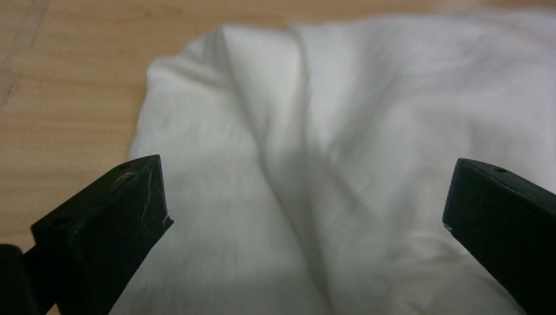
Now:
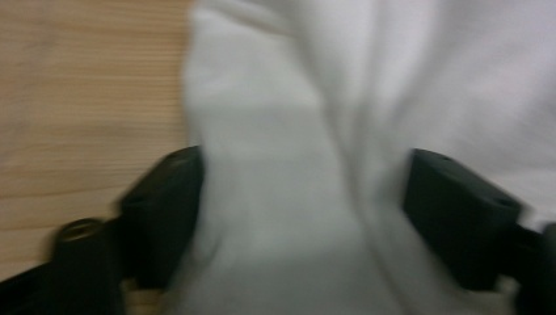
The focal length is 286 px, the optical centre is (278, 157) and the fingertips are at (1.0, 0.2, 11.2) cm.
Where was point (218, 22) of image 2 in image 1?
[170, 79]
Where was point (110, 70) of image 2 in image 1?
[69, 118]
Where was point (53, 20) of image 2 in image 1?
[16, 70]
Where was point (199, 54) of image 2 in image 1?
[151, 106]
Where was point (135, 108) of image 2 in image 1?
[90, 153]
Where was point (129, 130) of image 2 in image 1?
[82, 174]
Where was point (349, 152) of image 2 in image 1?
[282, 192]
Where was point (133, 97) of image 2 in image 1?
[89, 144]
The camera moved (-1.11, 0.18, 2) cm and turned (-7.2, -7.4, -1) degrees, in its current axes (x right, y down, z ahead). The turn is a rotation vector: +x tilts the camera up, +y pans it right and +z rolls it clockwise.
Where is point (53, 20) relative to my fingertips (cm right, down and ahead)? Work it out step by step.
In image 1: (16, 70)
Lens distortion: small, but the point shifts too little to triangulate reliably
Depth by eye ≈ 13.6 cm
Right of the camera = (x - centre x) * depth / focal length = (53 - 278) * 13.6 / 286 = -10.7 cm
Down from the camera = (y - centre y) * depth / focal length = (20 - 157) * 13.6 / 286 = -6.5 cm
Offset = (right, down, depth) - fingertips = (-10.7, -6.5, 13.6) - (1.0, 0.2, 11.2) = (-11.7, -6.7, 2.4) cm
Is that point where the fingertips would close? no
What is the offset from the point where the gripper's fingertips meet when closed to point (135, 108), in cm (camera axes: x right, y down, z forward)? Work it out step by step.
In image 1: (90, 153)
Lens distortion: small, but the point shifts too little to triangulate reliably
Depth by eye ≈ 12.0 cm
Right of the camera = (x - centre x) * depth / focal length = (135 - 278) * 12.0 / 286 = -6.0 cm
Down from the camera = (y - centre y) * depth / focal length = (108 - 157) * 12.0 / 286 = -2.1 cm
Offset = (right, down, depth) - fingertips = (-6.0, -2.1, 12.0) - (1.0, 0.2, 11.2) = (-7.0, -2.3, 0.8) cm
Is that point where the fingertips would close? no
